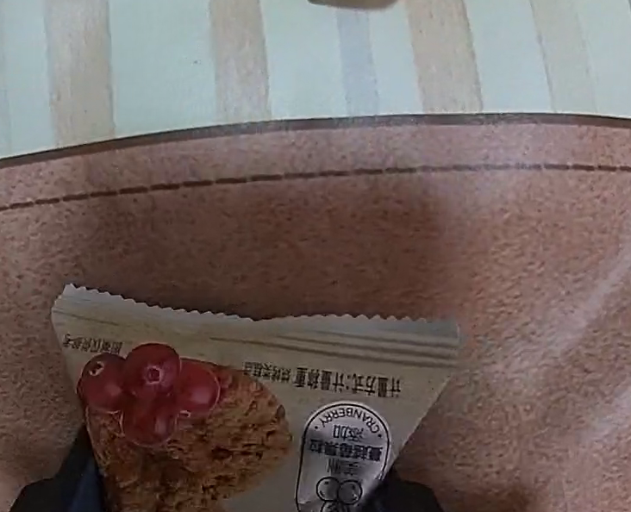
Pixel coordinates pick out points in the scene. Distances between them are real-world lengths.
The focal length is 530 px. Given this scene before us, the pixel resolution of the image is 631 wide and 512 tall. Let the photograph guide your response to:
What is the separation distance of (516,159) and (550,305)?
0.108 ft

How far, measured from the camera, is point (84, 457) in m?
0.091

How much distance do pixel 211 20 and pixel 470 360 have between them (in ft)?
0.305

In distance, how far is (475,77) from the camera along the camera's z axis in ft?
0.351

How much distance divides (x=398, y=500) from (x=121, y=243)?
80 mm

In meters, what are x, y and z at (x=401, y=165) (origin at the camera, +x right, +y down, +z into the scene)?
(0.018, -0.019, 0.111)

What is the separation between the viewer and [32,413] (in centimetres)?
12.2

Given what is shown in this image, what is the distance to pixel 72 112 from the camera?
0.107 meters

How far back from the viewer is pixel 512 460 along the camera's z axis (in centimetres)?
11.6

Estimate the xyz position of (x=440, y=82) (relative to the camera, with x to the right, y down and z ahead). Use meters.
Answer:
(0.027, -0.037, 0.107)

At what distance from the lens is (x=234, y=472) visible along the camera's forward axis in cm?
9.4

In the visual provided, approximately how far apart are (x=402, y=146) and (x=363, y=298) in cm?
3.4

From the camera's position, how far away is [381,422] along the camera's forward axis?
0.307ft

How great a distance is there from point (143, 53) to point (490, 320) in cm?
9.5

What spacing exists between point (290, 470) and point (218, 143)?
68mm

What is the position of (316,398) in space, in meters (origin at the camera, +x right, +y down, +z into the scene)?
(0.001, 0.026, 0.095)

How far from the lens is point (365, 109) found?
10.9 cm

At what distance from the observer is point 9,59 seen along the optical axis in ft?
0.342
